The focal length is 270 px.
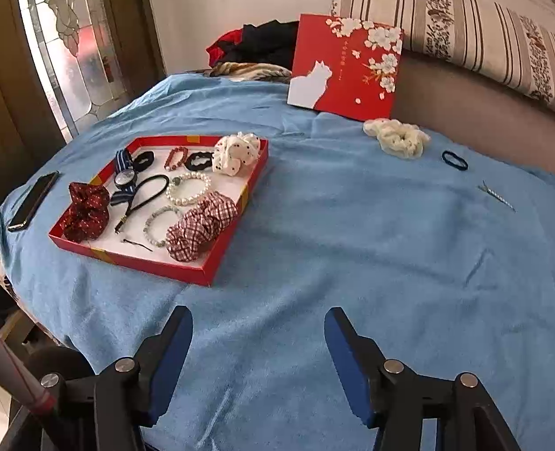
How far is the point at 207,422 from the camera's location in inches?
6.89

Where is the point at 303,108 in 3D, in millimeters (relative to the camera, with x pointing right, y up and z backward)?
(61, 266, -584)

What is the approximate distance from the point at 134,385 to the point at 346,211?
1.036 ft

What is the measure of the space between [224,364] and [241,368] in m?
0.015

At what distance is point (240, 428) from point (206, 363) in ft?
0.211

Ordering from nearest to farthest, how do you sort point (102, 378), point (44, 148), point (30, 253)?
point (102, 378)
point (30, 253)
point (44, 148)

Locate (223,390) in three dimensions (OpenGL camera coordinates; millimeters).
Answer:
(-42, -135, -193)

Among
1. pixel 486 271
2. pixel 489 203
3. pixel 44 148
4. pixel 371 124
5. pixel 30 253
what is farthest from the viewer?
pixel 44 148

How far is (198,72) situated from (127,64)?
1.585 feet

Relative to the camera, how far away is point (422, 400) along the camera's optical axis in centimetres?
6.1

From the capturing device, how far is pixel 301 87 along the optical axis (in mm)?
559

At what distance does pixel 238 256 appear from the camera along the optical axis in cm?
29.3

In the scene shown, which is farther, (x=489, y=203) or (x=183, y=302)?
(x=489, y=203)

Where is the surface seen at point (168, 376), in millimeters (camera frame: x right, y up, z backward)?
(-35, -48, -73)

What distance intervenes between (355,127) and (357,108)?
0.185ft

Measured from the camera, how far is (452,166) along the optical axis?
0.417 meters

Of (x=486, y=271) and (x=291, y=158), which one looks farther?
(x=291, y=158)

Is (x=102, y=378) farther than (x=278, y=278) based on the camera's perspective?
No

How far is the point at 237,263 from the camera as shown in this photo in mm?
286

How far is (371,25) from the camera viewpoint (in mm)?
434

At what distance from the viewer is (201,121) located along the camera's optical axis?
55.0cm

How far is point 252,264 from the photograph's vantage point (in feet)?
0.938

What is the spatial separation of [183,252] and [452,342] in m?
0.281
